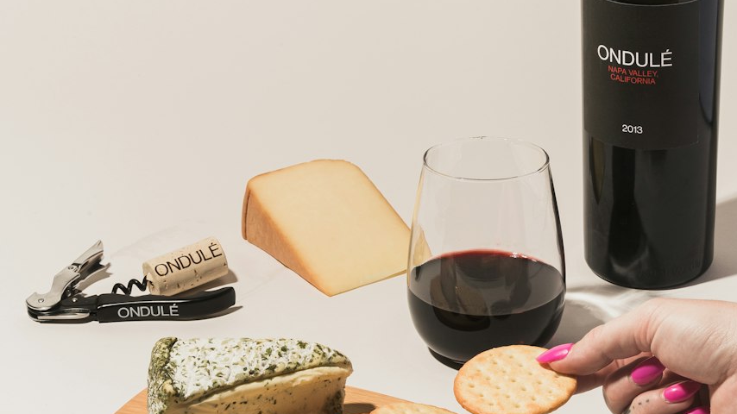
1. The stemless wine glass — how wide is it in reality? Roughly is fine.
approximately 3 inches
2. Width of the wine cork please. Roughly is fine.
approximately 1 inch
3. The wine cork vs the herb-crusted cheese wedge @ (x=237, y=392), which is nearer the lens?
the herb-crusted cheese wedge
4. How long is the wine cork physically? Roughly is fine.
approximately 2 inches
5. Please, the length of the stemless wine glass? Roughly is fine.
approximately 4 inches
